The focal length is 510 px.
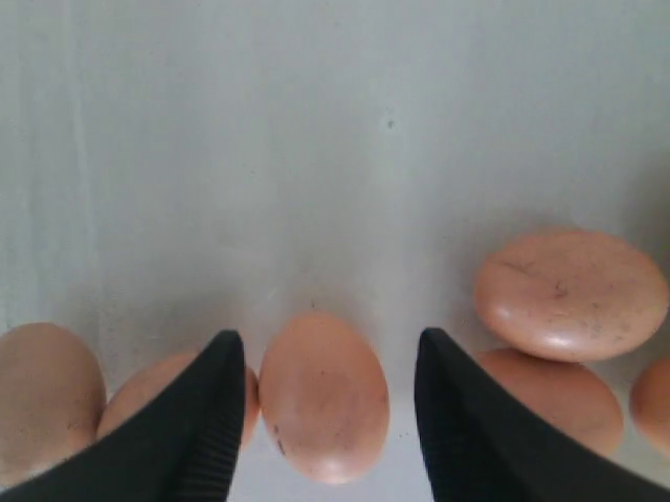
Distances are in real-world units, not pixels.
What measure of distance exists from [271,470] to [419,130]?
14.5 centimetres

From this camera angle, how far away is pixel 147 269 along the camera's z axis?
0.197m

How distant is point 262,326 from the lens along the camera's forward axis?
0.199 meters

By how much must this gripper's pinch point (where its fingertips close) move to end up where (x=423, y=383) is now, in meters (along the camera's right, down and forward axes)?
(0.021, 0.003, -0.002)

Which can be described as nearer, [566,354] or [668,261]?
[566,354]

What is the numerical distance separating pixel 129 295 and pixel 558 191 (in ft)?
0.544

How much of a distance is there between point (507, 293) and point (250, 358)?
101 mm

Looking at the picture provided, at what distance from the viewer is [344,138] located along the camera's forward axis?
0.190m

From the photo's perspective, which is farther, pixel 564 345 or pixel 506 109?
pixel 506 109

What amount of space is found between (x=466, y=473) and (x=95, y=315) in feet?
0.520

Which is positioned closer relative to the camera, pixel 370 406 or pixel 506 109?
pixel 370 406

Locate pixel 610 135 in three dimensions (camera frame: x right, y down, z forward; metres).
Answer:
(0.101, -0.034, 0.190)

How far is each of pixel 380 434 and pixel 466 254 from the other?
77 mm

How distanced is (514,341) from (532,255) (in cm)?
2.6

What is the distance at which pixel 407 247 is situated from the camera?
0.638 feet

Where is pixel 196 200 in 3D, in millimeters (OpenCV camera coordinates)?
(-51, -11, 193)

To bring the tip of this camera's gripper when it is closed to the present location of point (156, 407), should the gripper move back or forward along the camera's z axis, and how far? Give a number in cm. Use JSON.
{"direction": "back", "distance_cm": 3.6}

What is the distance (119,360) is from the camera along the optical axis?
202 millimetres

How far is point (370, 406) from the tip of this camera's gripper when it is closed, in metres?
0.034

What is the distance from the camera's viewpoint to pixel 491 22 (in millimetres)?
186

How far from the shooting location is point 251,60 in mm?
187

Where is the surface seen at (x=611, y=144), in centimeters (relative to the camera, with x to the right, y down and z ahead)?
(10.2, -3.1, 19.0)

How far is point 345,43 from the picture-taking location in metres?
0.187

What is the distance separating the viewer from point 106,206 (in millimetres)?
194

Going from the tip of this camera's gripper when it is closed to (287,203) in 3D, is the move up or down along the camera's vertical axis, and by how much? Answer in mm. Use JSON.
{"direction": "up", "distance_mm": 42}
